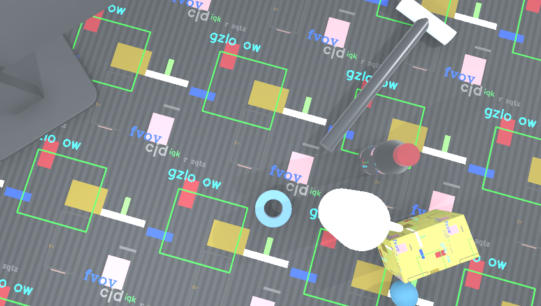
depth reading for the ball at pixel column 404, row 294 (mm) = 482
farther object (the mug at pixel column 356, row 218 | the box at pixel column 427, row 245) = mug
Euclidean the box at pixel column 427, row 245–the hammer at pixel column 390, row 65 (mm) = 297
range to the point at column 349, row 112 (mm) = 521
